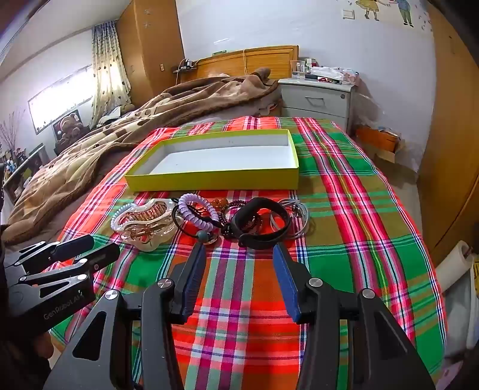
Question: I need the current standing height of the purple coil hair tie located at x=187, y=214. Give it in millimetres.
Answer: The purple coil hair tie located at x=187, y=214 rises 34 millimeters from the table.

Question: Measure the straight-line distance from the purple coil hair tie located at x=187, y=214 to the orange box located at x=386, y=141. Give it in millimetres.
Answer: The purple coil hair tie located at x=187, y=214 and the orange box located at x=386, y=141 sit about 1232 millimeters from each other.

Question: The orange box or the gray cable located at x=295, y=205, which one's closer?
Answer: Measured from the camera, the closer of the gray cable located at x=295, y=205 and the orange box is the gray cable.

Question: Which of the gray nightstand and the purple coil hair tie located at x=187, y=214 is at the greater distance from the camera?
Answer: From the camera's viewpoint, the farther of the gray nightstand and the purple coil hair tie located at x=187, y=214 is the gray nightstand.

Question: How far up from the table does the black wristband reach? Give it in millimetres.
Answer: The black wristband stands 23 millimeters high.

